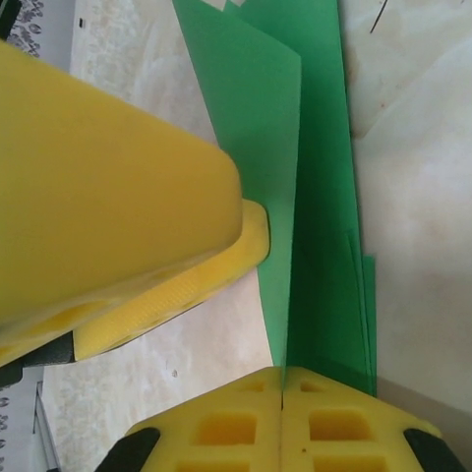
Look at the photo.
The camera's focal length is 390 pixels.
EE-frame delta to the green paper at (255, 78):
1 centimetre to the left, 7 centimetres up, 6 centimetres forward
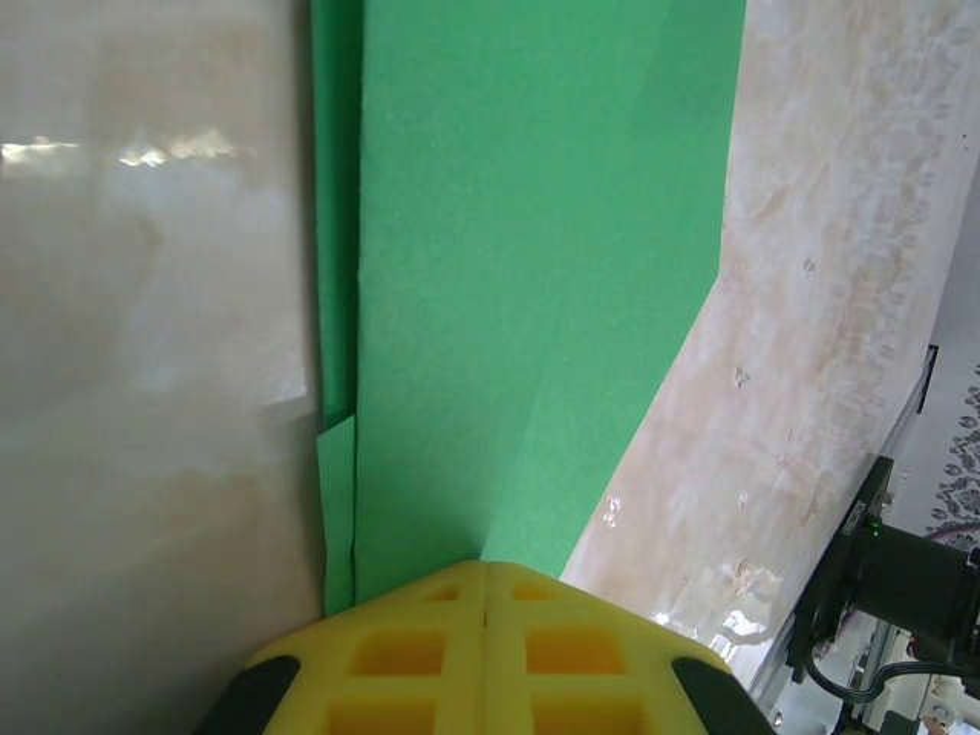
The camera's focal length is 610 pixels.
EE-frame delta to the green sheet at (545, 138):
1 centimetre to the right, 7 centimetres up, 1 centimetre forward
